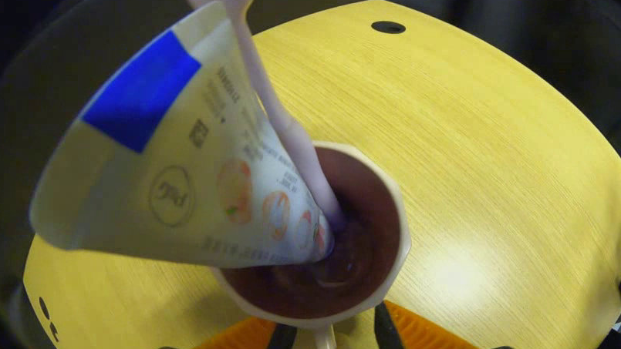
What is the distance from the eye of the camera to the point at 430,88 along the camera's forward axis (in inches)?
9.33

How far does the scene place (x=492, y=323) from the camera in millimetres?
128

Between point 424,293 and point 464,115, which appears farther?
point 464,115

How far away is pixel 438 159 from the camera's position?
200 millimetres

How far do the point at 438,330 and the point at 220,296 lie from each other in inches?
6.62

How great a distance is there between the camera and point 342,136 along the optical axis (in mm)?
220

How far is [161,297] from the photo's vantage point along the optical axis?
0.175 metres

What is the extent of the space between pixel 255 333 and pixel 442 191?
18.2 centimetres

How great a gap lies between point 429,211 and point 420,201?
12 mm

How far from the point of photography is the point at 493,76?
0.243 meters

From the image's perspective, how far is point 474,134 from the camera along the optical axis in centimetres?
20.7

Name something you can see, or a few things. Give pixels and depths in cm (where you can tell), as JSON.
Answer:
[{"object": "cup", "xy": [337, 253]}, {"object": "toothpaste", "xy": [175, 160]}, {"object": "toothbrush", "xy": [302, 152]}, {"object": "desk", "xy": [500, 169], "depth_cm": 18.8}]

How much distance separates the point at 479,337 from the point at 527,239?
0.111 meters

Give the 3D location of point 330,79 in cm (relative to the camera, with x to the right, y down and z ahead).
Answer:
(1.9, -11.9, 25.3)

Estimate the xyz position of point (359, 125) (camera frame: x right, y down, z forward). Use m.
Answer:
(0.045, -0.052, 0.223)

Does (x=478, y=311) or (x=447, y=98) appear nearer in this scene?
(x=478, y=311)

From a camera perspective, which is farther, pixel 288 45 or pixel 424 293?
pixel 288 45

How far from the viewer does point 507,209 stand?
0.558ft
